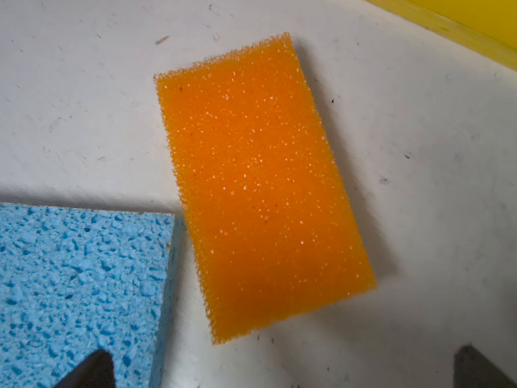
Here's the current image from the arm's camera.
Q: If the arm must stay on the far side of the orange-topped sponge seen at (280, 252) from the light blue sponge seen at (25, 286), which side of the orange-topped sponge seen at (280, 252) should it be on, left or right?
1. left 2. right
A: 2. right
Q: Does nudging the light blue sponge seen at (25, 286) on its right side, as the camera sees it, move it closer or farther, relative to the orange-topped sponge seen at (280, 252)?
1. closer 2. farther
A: 2. farther
